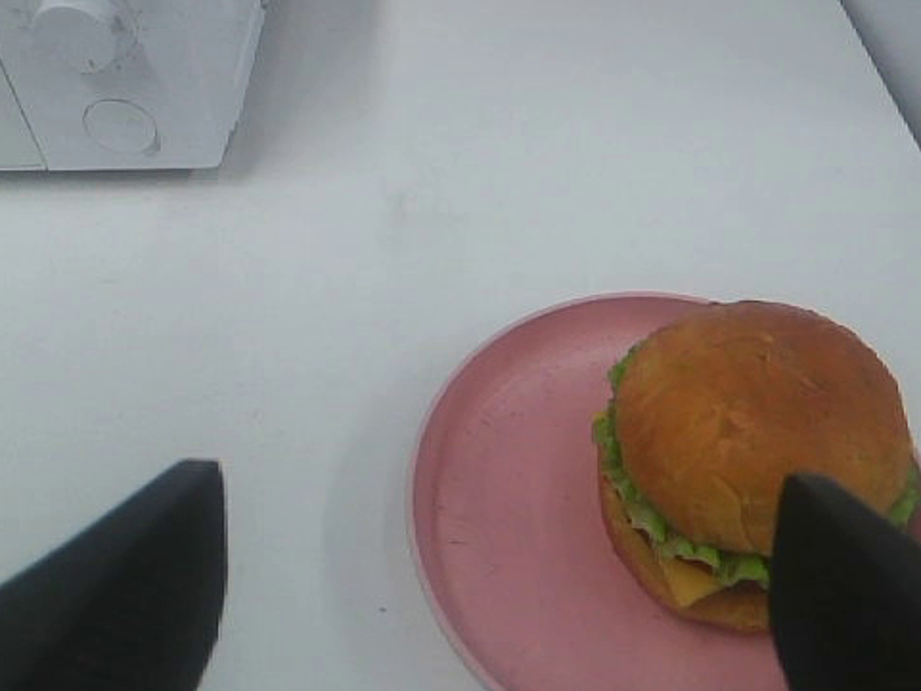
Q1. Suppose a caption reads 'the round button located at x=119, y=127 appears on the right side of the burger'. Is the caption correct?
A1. No

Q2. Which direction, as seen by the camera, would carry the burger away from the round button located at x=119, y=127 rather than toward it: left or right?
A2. Right

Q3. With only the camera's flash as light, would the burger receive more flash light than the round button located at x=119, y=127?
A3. Yes

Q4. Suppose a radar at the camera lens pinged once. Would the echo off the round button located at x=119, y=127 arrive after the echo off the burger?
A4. Yes

